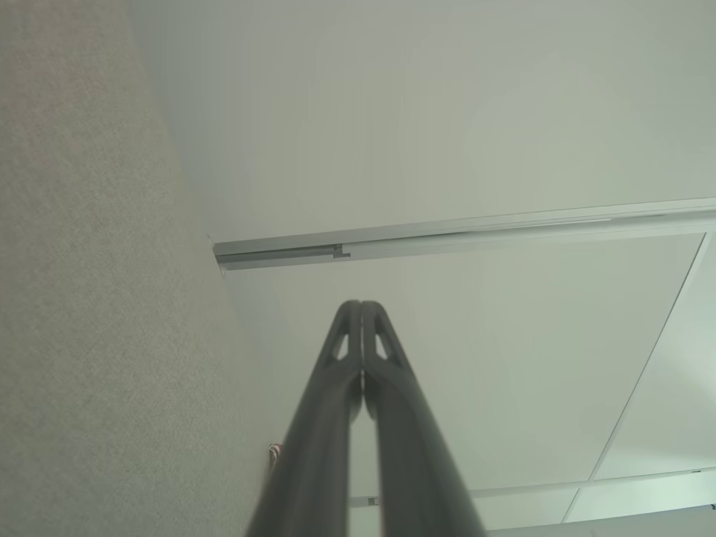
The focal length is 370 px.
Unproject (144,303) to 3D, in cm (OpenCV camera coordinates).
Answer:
(-15.1, 2.5, 26.3)

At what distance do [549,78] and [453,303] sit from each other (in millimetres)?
431

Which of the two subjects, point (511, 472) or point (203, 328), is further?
point (511, 472)

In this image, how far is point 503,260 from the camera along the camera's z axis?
70.5 centimetres

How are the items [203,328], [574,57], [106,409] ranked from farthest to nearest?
1. [574,57]
2. [203,328]
3. [106,409]

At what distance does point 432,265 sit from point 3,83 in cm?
63.4

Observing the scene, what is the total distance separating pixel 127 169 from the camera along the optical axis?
0.262m

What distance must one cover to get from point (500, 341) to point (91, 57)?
0.813m

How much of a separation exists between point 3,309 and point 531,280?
29.66 inches

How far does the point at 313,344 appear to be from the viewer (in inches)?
32.18

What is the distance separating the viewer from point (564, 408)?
935 millimetres

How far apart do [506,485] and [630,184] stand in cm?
96.9

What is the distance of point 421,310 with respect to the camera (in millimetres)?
770

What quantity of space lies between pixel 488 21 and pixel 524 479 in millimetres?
1209

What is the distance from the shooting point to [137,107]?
28.2cm

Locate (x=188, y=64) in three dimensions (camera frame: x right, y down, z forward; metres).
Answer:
(-0.243, -0.292, 0.519)

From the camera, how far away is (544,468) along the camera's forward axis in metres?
1.082

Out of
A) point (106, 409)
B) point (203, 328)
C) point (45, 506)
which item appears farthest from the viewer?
point (203, 328)

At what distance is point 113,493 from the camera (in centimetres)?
21.3

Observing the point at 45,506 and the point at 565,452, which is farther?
the point at 565,452

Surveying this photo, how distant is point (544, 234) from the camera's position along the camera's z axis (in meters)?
0.656

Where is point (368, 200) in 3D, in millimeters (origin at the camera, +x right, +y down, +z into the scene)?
(18, -119, 645)

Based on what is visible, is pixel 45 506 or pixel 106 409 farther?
pixel 106 409
